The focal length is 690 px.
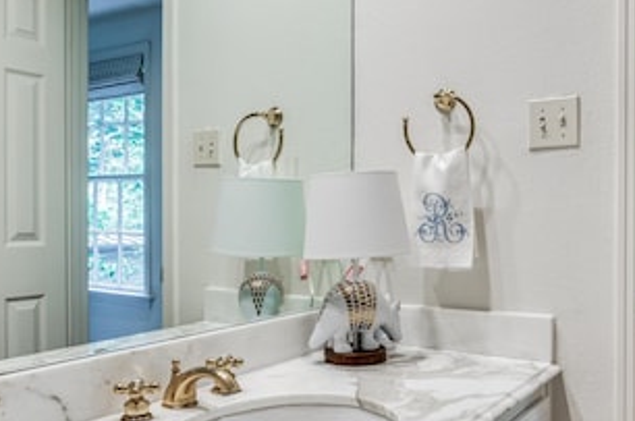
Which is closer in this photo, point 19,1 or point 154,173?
point 19,1

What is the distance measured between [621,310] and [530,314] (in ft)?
0.63

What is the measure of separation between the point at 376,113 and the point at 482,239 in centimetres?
41

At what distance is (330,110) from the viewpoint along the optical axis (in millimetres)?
1740

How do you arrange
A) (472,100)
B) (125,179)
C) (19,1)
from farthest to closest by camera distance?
(472,100)
(125,179)
(19,1)

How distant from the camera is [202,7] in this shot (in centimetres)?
149

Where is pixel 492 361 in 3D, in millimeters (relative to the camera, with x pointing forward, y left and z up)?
(1464, -381, -328)

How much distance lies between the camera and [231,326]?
144 cm

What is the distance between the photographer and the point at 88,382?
110cm

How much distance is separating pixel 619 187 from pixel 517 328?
1.21 ft

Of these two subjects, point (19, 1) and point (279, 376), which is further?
point (279, 376)

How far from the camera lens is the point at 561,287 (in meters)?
1.44

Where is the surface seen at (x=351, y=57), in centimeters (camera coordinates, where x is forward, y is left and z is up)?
(175, -9, 38)

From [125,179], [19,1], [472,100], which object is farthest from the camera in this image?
[472,100]

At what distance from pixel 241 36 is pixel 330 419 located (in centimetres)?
88

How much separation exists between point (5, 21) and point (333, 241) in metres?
0.71

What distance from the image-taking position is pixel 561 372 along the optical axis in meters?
1.44

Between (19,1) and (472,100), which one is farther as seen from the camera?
(472,100)

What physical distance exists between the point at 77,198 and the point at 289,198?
2.04 ft

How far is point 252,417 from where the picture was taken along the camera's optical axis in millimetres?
1205

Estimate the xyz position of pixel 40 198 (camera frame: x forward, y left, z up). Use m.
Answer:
(1.08, 0.41, 0.02)

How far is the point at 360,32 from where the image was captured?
174cm

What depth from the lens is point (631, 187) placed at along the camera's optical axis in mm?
1359
